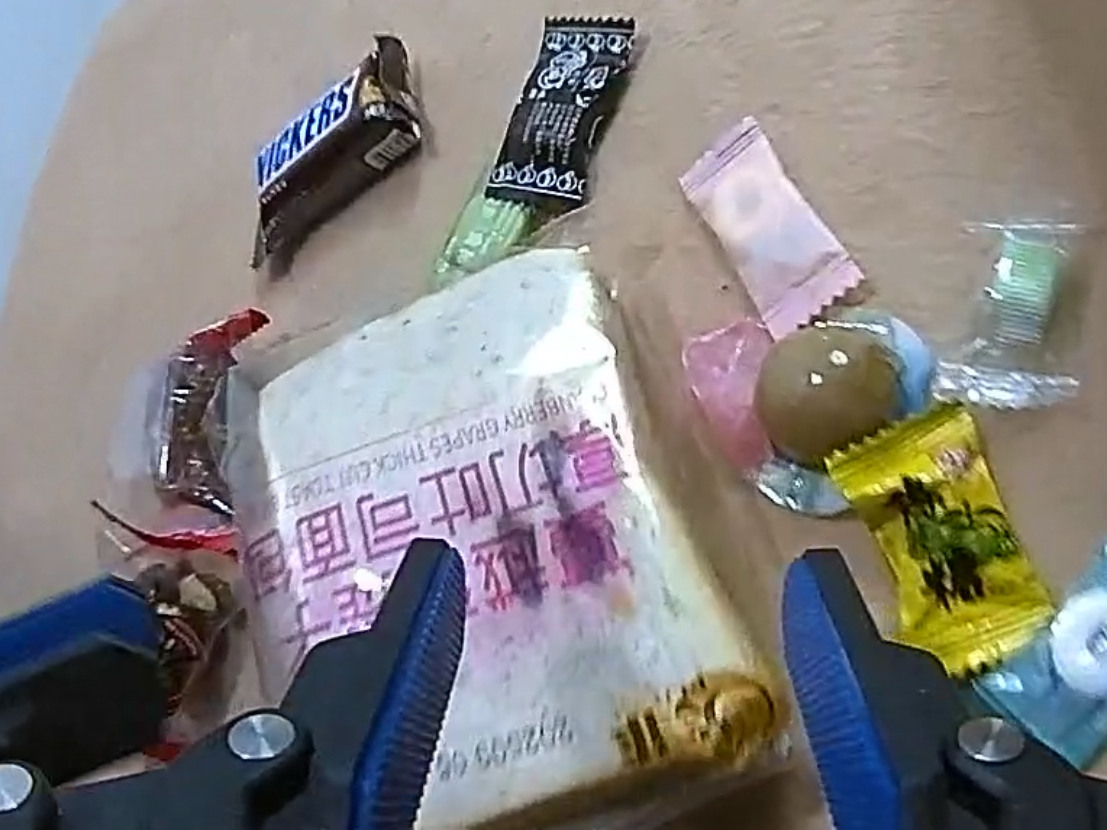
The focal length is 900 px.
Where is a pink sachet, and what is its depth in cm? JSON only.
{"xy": [781, 246], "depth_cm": 17.9}
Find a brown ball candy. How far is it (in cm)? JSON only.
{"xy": [829, 384], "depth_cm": 15.8}
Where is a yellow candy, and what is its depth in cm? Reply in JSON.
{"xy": [917, 481], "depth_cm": 14.6}
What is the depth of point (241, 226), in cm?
28.4
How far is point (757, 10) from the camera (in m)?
0.202
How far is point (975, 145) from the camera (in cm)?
16.7
